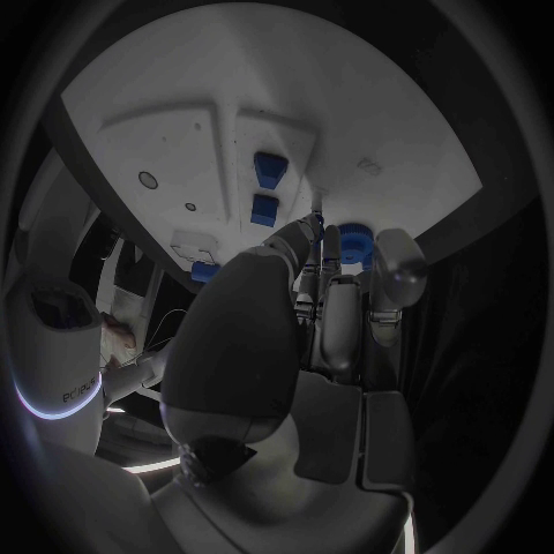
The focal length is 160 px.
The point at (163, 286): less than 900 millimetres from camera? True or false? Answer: false
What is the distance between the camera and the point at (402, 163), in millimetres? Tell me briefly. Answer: Seen from the camera, the point at (402, 163) lies at a depth of 86 millimetres.
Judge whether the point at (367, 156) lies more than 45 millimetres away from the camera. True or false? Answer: true
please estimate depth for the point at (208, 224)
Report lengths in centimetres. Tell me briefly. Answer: The point at (208, 224) sits 19 centimetres from the camera.
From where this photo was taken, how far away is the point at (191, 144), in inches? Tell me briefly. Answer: Looking through the camera, the point at (191, 144) is about 3 inches away.
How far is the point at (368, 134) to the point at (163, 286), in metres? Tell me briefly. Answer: Taking depth into account, the point at (368, 134) and the point at (163, 286) are 2.15 metres apart.
